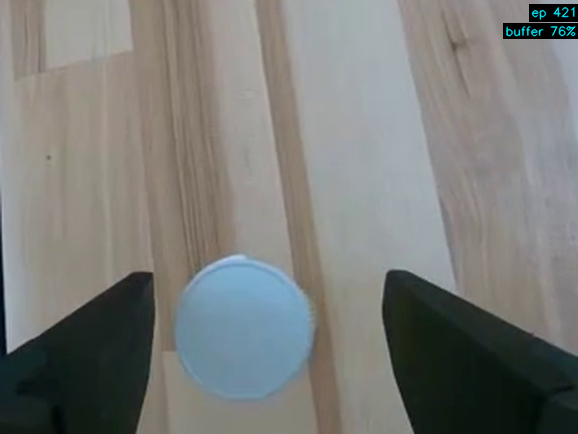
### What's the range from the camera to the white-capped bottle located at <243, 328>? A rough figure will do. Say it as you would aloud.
four inches

